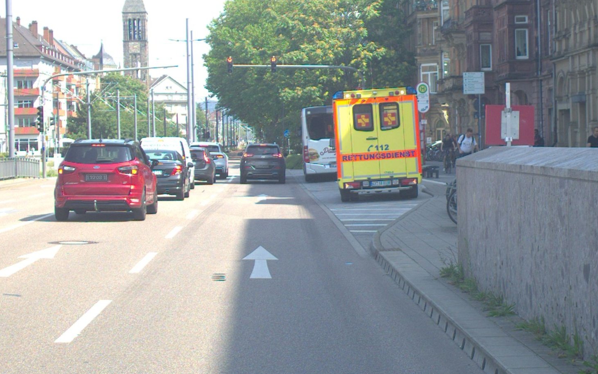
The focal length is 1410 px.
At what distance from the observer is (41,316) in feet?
41.6

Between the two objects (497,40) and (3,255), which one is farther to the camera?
(497,40)

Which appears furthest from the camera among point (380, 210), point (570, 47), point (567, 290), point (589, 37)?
point (570, 47)

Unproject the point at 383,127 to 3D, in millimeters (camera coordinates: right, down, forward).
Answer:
(2099, -1452, 34729)

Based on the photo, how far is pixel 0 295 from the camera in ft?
47.2

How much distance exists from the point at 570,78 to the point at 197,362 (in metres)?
54.3

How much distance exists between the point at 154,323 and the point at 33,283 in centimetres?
377

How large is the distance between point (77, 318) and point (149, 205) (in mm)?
14844

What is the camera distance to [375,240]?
74.5ft

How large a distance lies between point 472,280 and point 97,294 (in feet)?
12.6

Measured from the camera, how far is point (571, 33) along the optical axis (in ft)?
203

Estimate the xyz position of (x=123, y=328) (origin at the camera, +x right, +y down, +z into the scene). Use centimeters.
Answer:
(-148, 118, 1191)

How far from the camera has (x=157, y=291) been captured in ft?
49.2

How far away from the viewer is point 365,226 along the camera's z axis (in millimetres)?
25815

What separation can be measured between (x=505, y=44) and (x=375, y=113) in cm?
4490

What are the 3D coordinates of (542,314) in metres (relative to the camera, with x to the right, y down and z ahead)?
(1.84, 0.96, 10.63)

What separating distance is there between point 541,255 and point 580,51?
4852 cm

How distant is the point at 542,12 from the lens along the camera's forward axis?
220ft

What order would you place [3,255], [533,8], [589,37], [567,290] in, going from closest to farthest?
[567,290] < [3,255] < [589,37] < [533,8]

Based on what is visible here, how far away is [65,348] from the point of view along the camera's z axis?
35.1ft

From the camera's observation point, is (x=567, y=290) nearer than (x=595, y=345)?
No

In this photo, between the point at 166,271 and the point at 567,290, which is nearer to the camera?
the point at 567,290

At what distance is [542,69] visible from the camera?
67.0 meters
